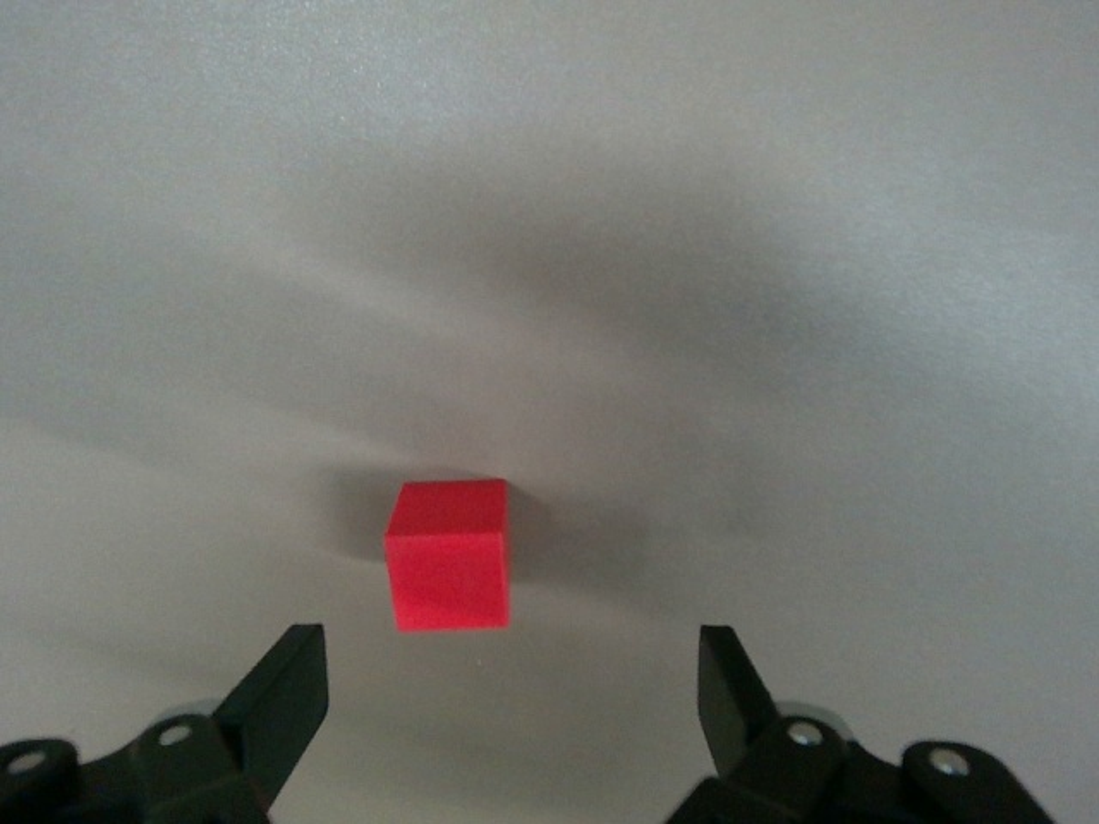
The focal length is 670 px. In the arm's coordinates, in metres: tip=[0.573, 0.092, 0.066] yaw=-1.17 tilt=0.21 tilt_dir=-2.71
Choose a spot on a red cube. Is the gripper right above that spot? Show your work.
Red cube: pixel (449, 557)
Spot straight below the gripper: (523, 534)
Offset right in the picture: about -0.020 m
Offset up in the picture: about 0.012 m, after correcting for the viewing angle (in raw pixels, the point is below the landing spot)
Picture right, in the arm's axes = (cos(yaw), sin(yaw)) = (cos(-1.17), sin(-1.17)) = (0.390, -0.921)
Picture up, in the arm's axes = (-sin(yaw), cos(yaw)) = (0.921, 0.390)
Move = offset right * picture right + offset up * picture up = -0.020 * (0.390, -0.921) + 0.012 * (0.921, 0.390) = (0.003, 0.023) m
New position = tip + move = (0.573, 0.092) + (0.003, 0.023) = (0.576, 0.115) m
Distance to move = sqrt(0.003^2 + 0.023^2) = 0.023 m
Lined up (within 0.02 m)? 0.023 >= 0.02, so no
